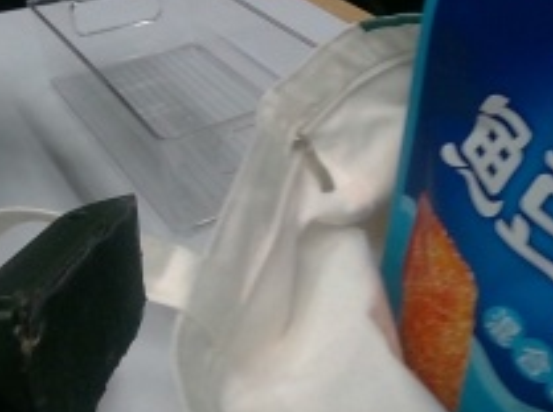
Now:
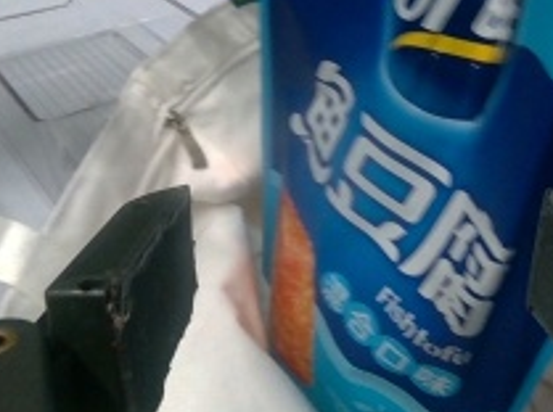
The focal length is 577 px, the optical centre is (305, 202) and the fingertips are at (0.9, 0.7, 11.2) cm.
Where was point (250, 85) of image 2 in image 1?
[373, 107]
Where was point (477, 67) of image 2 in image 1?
out of view
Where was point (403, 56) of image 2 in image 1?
out of view
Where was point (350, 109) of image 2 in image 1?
[525, 145]
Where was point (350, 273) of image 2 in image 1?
[524, 309]
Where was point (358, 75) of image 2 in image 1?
[542, 113]
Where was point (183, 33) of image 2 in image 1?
[314, 56]
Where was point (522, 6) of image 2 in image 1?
out of view
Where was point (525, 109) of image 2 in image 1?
out of view
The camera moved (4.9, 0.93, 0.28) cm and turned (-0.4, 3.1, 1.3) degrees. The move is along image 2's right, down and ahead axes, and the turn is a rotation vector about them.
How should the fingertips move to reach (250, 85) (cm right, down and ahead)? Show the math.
Match in image 1: (373, 107)
Lens distortion: small
Corrected for the turn = (373, 107) rotated by (0.4, -3.1, -1.3) degrees = (339, 102)
Disparity in x = 339 − 250 = 89 px
Pixels from centre = 339 − 305 = 34 px
Depth = (focal length × move right − pixels from centre × move ahead) / disparity = (577 × 4.9 − 34 × 0.28) / 89 = (2827.3 − 9.52) / 89 = 2817.78 / 89 = 31.7 cm
Right of the camera = (x − centre x) × depth / focal length = (250 − 305) × 31.7 / 577 = -3.0 cm
Down from the camera = (y − centre y) × depth / focal length = (85 − 202) × 31.7 / 577 = -6.4 cm
Offset = (right, down, depth) − fingertips = (-3.0, -6.4, 31.7) − (0.9, 0.7, 11.2) = (-3.9, -7.1, 20.5) cm
If I closed now, would that point be between the fingertips? no
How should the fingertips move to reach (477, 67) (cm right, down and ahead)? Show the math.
Match in image 1: out of view, so can't triangulate
Estimated depth ≈ 15.8 cm
Right of the camera = (x − centre x) × depth / focal length = (477 − 305) × 15.8 / 577 = 4.7 cm
Down from the camera = (y − centre y) × depth / focal length = (67 − 202) × 15.8 / 577 = -3.7 cm
Offset = (right, down, depth) − fingertips = (4.7, -3.7, 15.8) − (0.9, 0.7, 11.2) = (3.8, -4.4, 4.6) cm
If I closed now, would that point be between the fingertips? no
